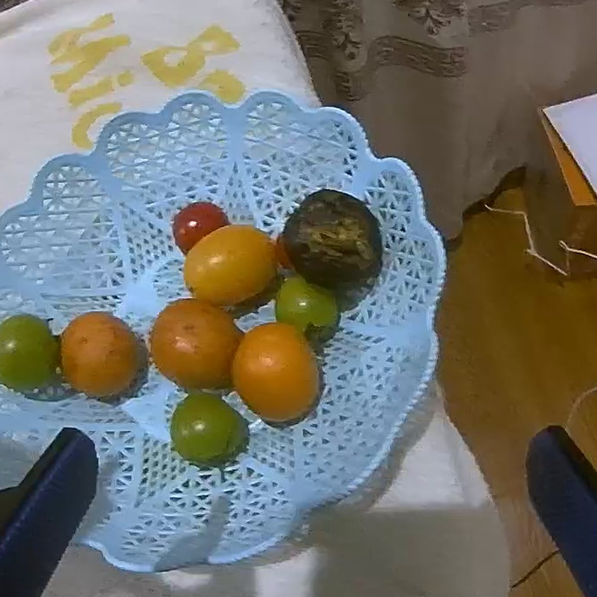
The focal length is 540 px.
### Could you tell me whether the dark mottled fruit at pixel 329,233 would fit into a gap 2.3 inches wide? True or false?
True

